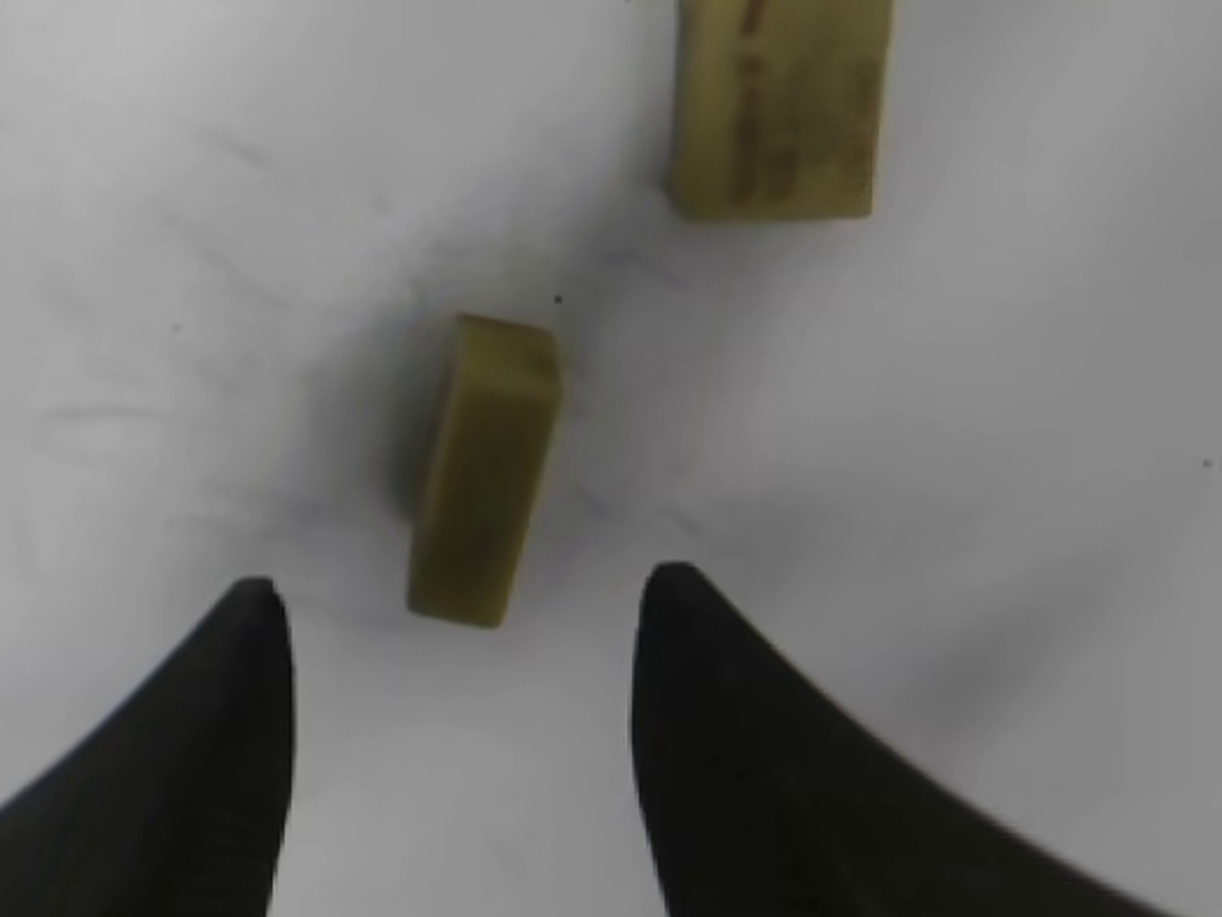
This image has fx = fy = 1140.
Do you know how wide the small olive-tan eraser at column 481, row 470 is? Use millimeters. 13 millimeters.
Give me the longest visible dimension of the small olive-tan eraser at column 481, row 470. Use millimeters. 38 millimeters.
